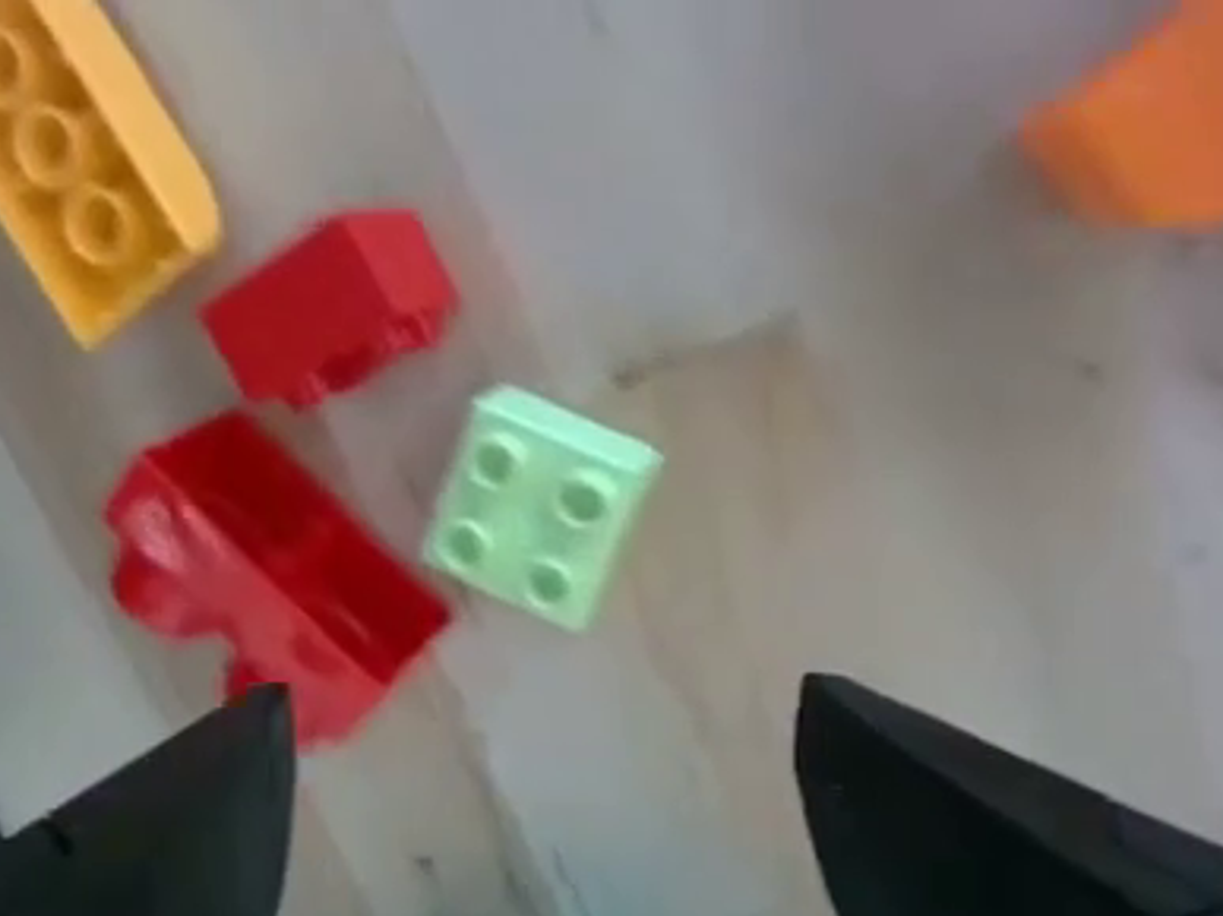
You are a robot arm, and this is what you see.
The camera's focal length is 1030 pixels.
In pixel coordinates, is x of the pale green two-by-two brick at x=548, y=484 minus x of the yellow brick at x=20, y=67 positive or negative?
positive

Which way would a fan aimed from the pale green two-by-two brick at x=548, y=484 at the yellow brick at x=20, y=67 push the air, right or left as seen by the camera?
left

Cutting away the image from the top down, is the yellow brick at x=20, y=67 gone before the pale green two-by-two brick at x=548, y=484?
yes

